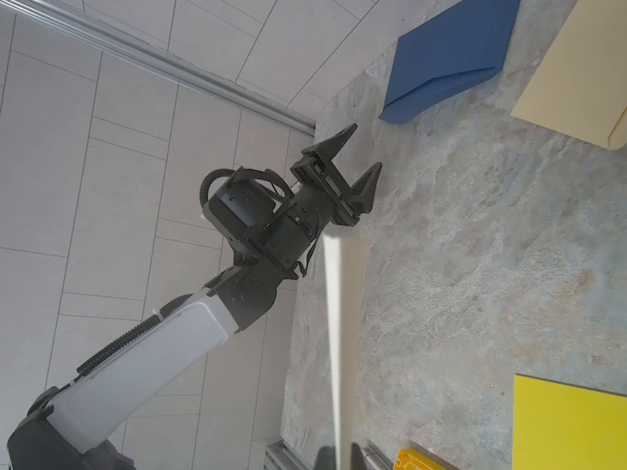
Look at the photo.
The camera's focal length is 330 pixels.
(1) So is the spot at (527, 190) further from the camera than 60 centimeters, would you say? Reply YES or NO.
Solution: NO.
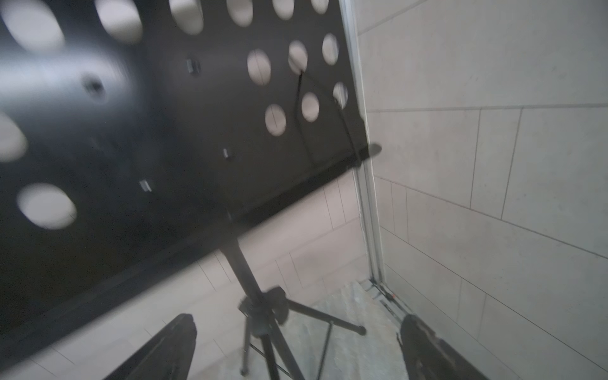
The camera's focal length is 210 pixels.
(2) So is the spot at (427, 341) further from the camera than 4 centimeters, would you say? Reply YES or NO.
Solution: YES.
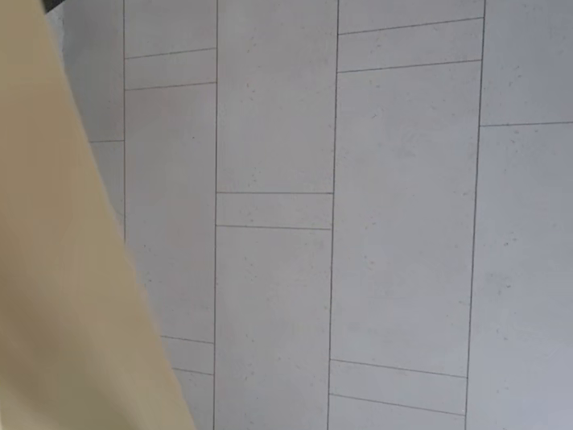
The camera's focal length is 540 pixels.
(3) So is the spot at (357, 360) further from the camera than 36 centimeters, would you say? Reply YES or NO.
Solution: YES.
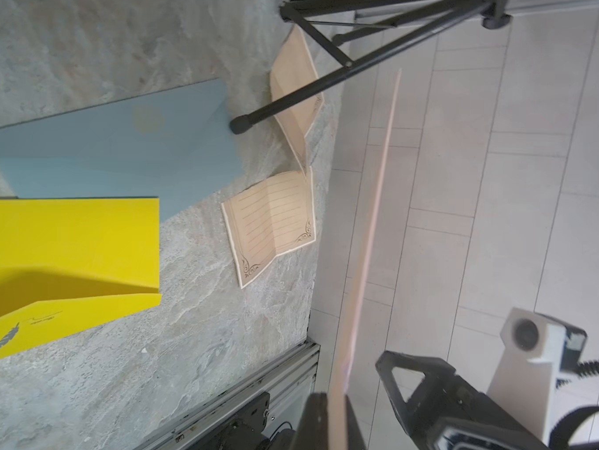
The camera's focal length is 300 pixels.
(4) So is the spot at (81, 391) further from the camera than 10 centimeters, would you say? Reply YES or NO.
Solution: YES.
